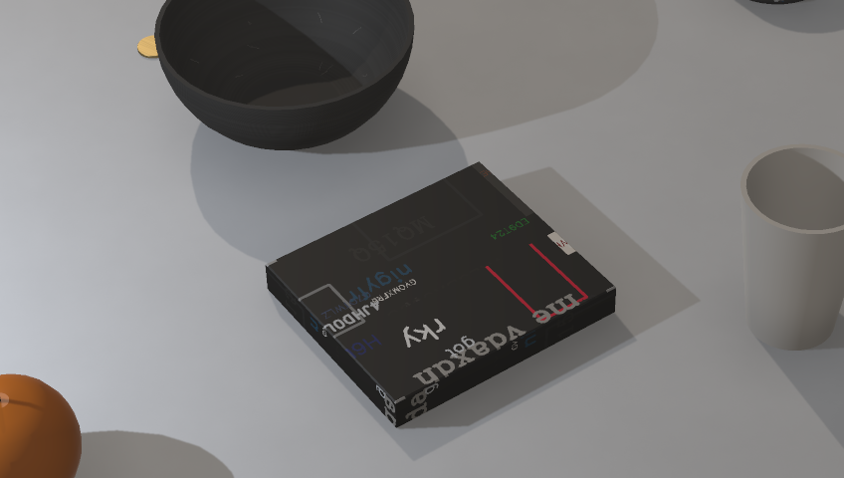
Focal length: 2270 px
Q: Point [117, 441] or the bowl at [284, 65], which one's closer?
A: point [117, 441]
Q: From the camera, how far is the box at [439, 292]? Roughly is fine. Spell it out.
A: four feet
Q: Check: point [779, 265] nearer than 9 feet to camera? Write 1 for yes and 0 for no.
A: 1
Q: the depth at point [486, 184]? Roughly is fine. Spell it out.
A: four feet
